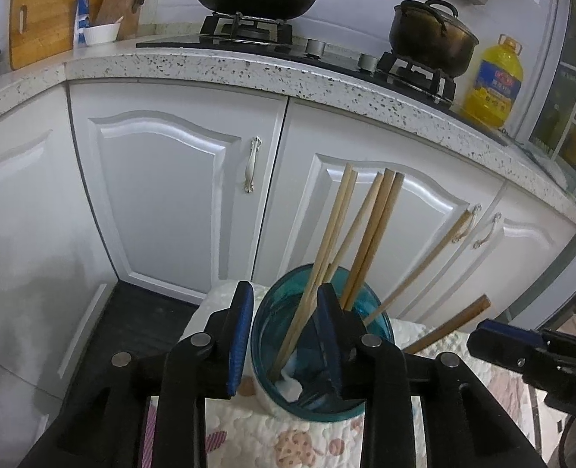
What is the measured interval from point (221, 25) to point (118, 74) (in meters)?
0.36

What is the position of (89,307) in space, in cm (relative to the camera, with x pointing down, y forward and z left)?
(22.1, 60.1, 58.0)

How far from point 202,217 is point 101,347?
0.55 metres

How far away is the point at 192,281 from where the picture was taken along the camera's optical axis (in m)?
0.71

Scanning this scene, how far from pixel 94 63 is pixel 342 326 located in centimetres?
50.7

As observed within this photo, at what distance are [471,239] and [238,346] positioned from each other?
0.59 metres

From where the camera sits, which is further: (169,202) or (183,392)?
(169,202)

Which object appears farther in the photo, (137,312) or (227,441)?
(137,312)

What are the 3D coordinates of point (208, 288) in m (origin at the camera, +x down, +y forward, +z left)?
(0.154, 0.713, 0.224)

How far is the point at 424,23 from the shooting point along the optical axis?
0.38 metres

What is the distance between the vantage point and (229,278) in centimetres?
66.5

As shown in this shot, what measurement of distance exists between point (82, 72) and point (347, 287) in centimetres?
53.0

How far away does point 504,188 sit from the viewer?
396 millimetres

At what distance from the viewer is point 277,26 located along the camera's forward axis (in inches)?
19.91

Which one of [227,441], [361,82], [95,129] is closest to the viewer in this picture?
[227,441]

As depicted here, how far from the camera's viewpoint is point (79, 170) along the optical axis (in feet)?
1.51

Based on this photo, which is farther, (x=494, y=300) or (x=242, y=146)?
(x=494, y=300)

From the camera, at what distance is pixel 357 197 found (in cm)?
46.1

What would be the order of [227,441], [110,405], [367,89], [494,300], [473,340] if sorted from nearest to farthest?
[110,405] → [473,340] → [227,441] → [367,89] → [494,300]

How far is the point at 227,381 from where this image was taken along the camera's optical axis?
0.218 feet

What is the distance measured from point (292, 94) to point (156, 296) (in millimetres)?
758

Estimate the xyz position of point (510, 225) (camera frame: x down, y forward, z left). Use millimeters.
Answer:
(-15, 456, -516)

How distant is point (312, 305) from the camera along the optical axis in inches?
8.75
